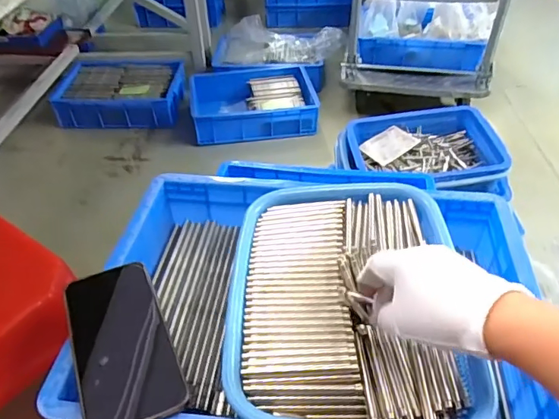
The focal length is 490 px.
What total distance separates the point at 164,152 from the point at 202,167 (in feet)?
0.471

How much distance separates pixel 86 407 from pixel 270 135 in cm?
125.9

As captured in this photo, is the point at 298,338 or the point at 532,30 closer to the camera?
the point at 298,338

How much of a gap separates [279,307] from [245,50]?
1.503m

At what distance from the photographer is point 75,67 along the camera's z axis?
1.805 m

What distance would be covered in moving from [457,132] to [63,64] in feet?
4.654

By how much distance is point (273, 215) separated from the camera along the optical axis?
54.7cm

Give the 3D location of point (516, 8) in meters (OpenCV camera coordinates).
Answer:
(1.025, -0.867, 2.123)

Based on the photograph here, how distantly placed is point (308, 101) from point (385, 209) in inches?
44.35

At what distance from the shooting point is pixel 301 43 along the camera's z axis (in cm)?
179.6

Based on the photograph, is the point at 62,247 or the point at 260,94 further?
the point at 260,94

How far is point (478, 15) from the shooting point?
1539 mm

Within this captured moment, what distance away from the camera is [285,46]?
1.795 meters

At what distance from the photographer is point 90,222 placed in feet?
3.903

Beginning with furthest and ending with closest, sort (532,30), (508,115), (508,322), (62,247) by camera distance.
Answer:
(532,30)
(508,115)
(62,247)
(508,322)

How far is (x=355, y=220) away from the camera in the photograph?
1.721ft

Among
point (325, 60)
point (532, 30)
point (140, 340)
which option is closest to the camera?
point (140, 340)

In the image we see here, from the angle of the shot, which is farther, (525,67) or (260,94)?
(525,67)

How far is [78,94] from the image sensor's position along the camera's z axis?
1.644m

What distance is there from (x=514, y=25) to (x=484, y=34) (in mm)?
765

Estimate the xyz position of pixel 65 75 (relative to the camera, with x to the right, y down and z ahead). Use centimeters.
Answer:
(-77.2, -48.4, 177.6)

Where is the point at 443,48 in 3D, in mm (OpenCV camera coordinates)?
(502, -492, 1500)

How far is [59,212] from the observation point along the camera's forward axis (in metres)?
1.231
